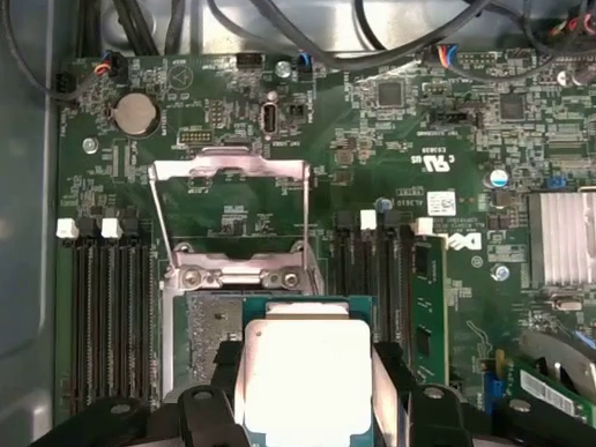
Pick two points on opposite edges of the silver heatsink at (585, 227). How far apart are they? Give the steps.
Physical span: about 4.0 cm
Edges: (584, 193), (587, 283)
Apparent span = sqrt((587 - 584)^2 + (283 - 193)^2) = 90 px
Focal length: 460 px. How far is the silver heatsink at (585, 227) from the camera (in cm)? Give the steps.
Depth = focal length * physical span / apparent span = 460 * 4.0 / 90 = 20.4 cm
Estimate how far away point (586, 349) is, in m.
0.158
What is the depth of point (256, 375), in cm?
15.1
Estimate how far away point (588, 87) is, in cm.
21.8
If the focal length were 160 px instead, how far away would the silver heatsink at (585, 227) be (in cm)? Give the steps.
Depth = focal length * physical span / apparent span = 160 * 4.0 / 90 = 7.1 cm
